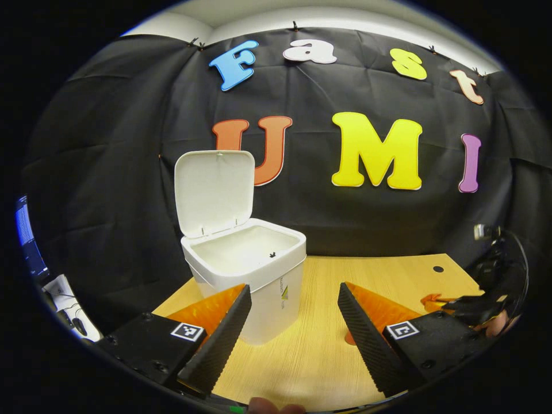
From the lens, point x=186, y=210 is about 12.6in away.
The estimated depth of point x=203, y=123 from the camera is 25.7in.
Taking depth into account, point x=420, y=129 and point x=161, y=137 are 42.2in apart.
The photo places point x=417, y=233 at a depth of 22.8in.
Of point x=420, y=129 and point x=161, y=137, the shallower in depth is point x=420, y=129.
